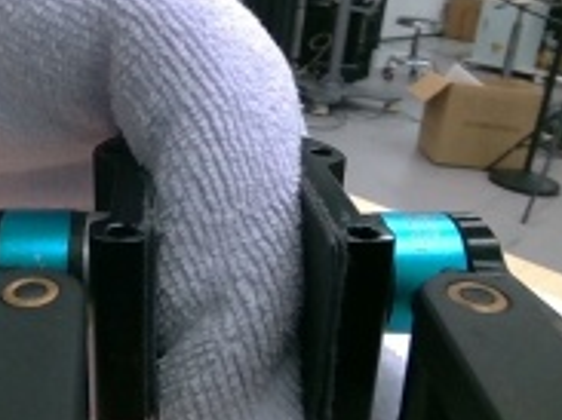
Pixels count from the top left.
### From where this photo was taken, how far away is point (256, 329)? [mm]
86 mm

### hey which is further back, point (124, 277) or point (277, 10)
Point (277, 10)

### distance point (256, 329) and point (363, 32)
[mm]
4425 mm

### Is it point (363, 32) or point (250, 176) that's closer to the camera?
Point (250, 176)

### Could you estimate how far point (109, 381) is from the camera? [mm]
81 mm

